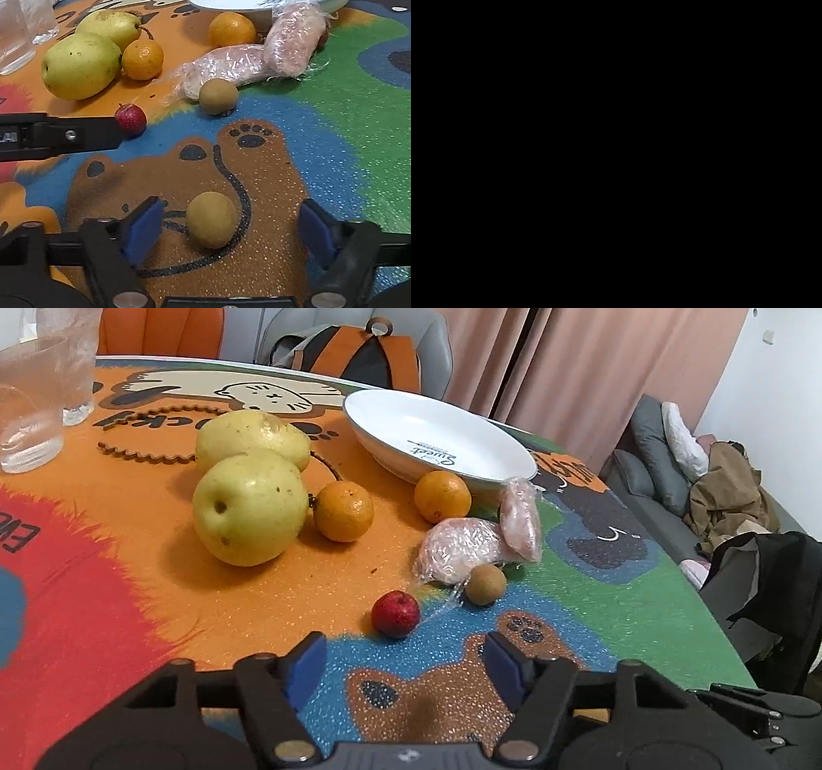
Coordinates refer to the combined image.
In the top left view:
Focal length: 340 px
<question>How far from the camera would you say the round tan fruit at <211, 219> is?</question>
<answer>15.7 cm.</answer>
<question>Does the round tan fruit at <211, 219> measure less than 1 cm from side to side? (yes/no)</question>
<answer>No.</answer>
